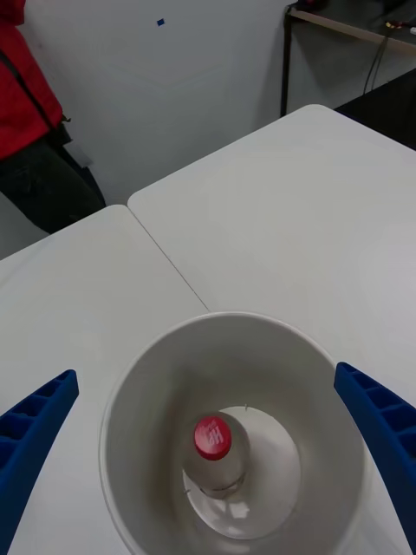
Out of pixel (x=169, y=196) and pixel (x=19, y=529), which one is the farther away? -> Pixel (x=169, y=196).
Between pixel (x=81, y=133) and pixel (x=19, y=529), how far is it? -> 144.6 centimeters.
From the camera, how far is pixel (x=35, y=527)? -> 43.4 centimeters.
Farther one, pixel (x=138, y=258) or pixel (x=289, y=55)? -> Pixel (x=289, y=55).
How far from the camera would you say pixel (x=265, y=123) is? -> 197.4 centimeters.
